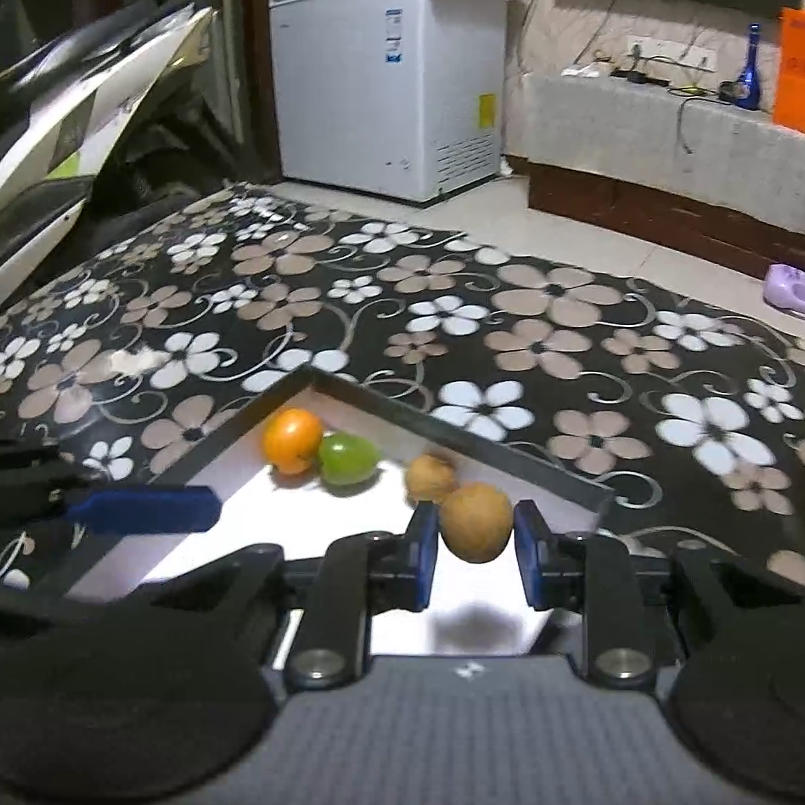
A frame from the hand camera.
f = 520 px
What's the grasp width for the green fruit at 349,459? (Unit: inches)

1.2 in

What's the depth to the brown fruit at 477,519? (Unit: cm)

13.6 cm

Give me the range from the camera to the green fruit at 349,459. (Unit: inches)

9.8 in

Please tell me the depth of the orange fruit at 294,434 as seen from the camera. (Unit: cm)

25.0 cm

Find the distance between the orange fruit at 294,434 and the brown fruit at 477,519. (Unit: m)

0.145 m

